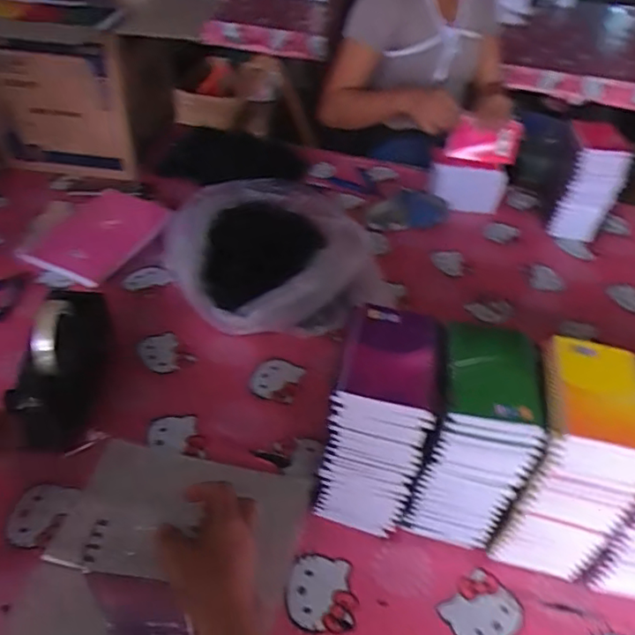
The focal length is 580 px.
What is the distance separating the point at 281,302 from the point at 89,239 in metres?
0.429

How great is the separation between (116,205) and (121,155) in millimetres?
189

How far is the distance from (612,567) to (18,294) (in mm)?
882

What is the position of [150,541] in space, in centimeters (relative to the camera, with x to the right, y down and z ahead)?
(-14.2, 19.0, 49.4)

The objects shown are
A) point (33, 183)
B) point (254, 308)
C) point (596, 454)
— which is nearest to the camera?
point (596, 454)

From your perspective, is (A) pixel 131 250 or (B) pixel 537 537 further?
(A) pixel 131 250

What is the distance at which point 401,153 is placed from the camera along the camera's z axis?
1.366m

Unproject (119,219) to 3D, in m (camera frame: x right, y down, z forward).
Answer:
(-0.368, -0.183, 1.081)

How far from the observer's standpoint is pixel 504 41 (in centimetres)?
219.4

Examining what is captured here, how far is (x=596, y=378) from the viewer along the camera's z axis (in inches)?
22.40

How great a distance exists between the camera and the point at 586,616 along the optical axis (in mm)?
617

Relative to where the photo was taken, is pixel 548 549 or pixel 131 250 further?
pixel 131 250

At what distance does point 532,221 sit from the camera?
1241mm

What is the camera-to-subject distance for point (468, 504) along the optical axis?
2.029 feet

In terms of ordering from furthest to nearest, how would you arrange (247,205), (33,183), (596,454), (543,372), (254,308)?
(33,183)
(247,205)
(254,308)
(543,372)
(596,454)

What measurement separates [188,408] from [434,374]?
1.218 ft

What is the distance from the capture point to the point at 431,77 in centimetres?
130.8

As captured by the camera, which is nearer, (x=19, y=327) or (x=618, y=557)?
(x=618, y=557)

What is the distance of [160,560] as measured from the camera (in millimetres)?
486

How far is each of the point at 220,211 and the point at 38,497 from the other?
0.538 m

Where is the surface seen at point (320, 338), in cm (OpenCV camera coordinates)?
(0.5, 3.2, 89.2)

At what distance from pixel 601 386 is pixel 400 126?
862mm

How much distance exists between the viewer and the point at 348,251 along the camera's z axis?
3.068 ft
